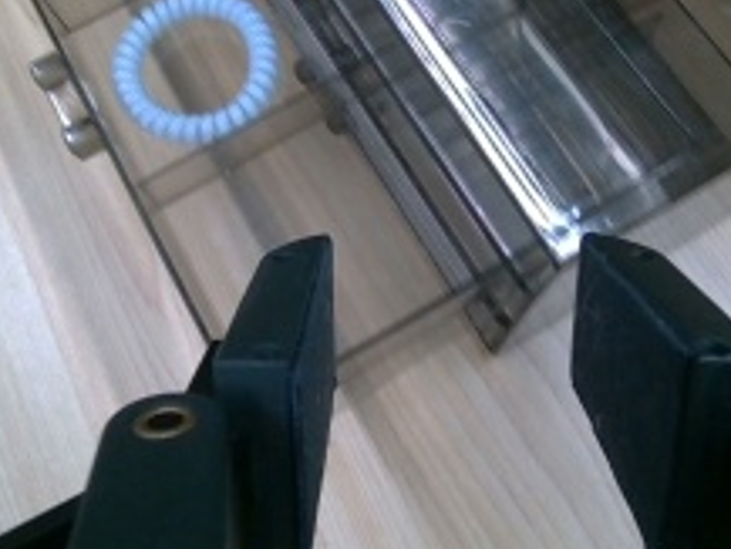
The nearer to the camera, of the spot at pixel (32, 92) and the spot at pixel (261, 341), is the spot at pixel (261, 341).
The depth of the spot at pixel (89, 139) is 21 cm.
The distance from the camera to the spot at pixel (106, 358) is 28 cm.
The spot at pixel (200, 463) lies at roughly 6 cm from the camera.
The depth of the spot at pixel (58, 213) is 29 cm.
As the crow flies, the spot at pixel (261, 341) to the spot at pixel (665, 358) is 4 cm.
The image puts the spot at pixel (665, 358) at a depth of 7 cm.
